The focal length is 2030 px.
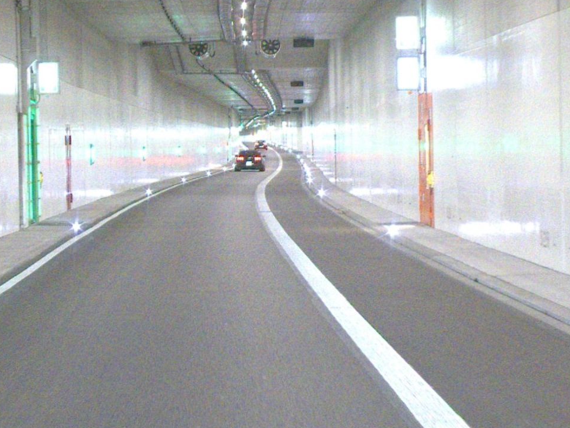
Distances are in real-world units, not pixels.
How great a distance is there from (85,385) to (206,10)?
36463 mm

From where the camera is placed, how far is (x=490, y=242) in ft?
103

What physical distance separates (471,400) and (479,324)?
19.5 ft

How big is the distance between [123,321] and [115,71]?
40.7m

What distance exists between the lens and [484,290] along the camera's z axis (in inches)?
934

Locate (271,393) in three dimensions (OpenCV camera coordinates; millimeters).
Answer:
(-91, 1160, 13286)

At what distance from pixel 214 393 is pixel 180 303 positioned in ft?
24.9

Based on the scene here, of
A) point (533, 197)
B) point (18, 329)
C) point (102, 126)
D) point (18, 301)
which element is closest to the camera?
point (18, 329)

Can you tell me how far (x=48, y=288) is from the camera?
2283cm

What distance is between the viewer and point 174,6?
47.7 metres

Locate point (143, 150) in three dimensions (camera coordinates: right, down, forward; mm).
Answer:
(-4910, -2209, 70578)

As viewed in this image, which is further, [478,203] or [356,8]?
[356,8]

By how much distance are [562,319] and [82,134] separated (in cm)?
2924

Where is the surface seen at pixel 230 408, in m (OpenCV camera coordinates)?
(-0.33, 1.19, 12.56)

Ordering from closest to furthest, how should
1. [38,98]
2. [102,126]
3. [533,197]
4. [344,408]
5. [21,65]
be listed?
[344,408] < [533,197] < [21,65] < [38,98] < [102,126]

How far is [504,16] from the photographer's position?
29419 mm

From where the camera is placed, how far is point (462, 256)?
3037 cm

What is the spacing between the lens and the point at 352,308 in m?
20.4

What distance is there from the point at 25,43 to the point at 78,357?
1996 centimetres

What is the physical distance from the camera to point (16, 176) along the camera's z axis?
33540mm

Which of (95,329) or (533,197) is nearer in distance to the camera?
(95,329)

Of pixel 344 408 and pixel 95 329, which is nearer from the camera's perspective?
pixel 344 408

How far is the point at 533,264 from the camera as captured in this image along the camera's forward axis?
89.1 feet
